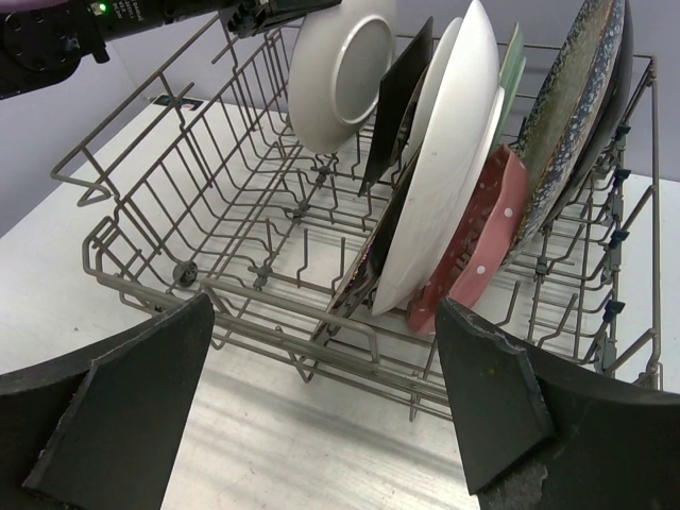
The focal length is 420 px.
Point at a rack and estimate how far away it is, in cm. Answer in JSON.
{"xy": [227, 213], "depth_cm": 61.7}
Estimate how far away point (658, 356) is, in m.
0.274
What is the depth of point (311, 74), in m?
0.392
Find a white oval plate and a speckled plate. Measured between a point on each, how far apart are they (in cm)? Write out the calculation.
White oval plate: pixel (469, 90), depth ≈ 21.4 cm
Speckled plate: pixel (575, 105), depth ≈ 26.1 cm
Offset across the image ≈ 8.3 cm
Depth offset = 26.1 − 21.4 = 4.7 cm
Total distance = √(offset across the image² + depth offset²) = √(8.3² + 4.7²) = 9.5 cm
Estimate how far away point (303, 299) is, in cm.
50.5
